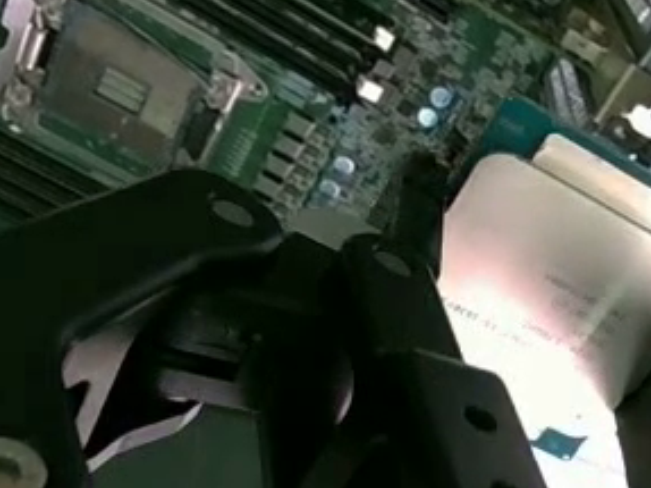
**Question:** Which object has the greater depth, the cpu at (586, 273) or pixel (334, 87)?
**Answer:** I'd go with pixel (334, 87).

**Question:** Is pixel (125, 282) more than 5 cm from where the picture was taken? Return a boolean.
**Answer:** true

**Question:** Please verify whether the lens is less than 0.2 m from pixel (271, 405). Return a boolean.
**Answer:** true

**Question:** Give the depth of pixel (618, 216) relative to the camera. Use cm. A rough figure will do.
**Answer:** Pixel (618, 216) sits about 14 cm away.

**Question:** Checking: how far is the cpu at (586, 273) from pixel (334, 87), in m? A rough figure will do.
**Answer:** About 0.24 m, straight-line.

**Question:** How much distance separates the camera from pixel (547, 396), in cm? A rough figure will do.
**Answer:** About 15 cm.

